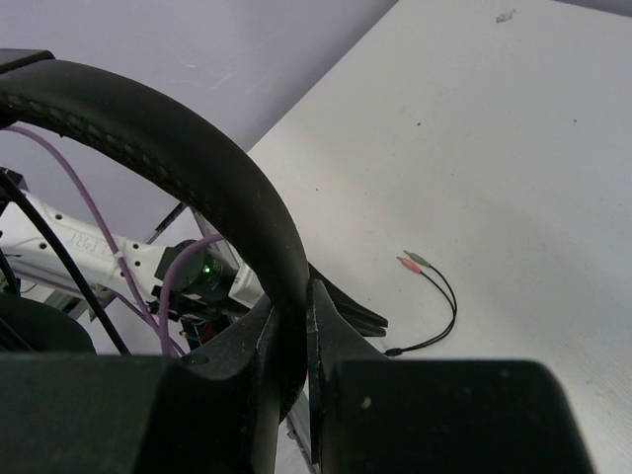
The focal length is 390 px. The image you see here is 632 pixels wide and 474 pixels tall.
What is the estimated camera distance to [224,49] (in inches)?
30.30

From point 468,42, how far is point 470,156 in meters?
0.248

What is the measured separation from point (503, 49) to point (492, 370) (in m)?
0.744

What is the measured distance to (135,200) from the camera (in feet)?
2.881

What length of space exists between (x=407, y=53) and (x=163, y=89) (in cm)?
48.6

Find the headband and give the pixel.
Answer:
(197, 148)

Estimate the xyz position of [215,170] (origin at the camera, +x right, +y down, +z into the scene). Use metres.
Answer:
(-0.023, -0.017, 0.089)

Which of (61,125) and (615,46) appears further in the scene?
(615,46)

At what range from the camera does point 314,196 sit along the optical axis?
28.31 inches

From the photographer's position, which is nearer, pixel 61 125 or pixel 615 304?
pixel 61 125

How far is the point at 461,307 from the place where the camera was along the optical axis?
494mm

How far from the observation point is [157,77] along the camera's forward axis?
74.2 cm

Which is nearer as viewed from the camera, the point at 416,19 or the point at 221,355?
the point at 221,355

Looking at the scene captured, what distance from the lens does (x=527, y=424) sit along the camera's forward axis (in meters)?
0.034

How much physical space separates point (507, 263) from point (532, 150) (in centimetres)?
17.1

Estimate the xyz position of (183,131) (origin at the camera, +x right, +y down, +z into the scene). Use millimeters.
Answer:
(-30, -25, 88)

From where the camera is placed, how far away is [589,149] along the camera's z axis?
1.618 ft

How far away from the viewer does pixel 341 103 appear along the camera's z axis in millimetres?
795
